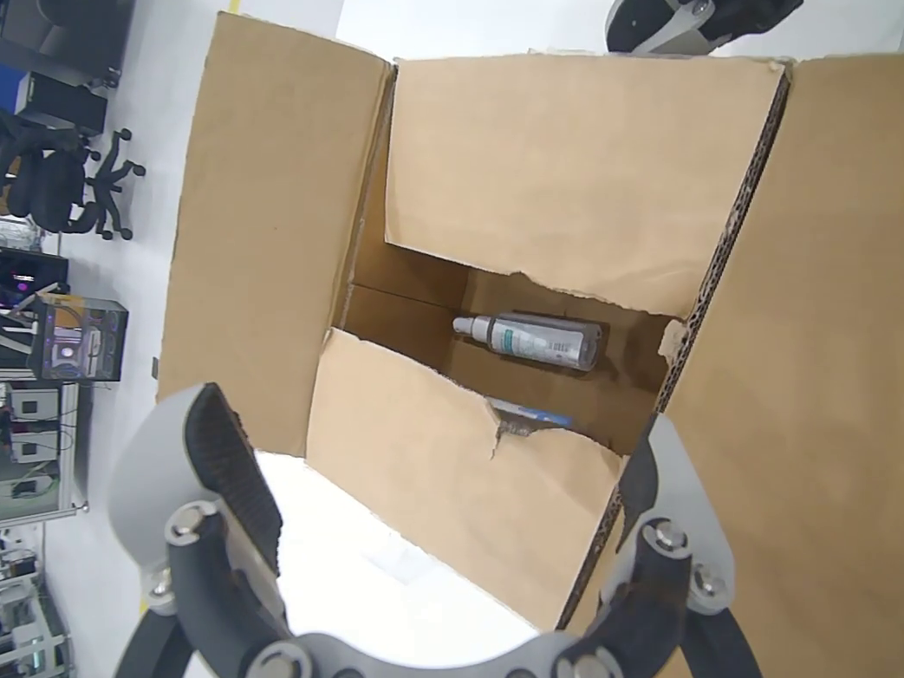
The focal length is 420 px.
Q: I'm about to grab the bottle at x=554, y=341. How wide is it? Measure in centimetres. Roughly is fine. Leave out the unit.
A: 4
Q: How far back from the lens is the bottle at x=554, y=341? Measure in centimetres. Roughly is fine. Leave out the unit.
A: 35
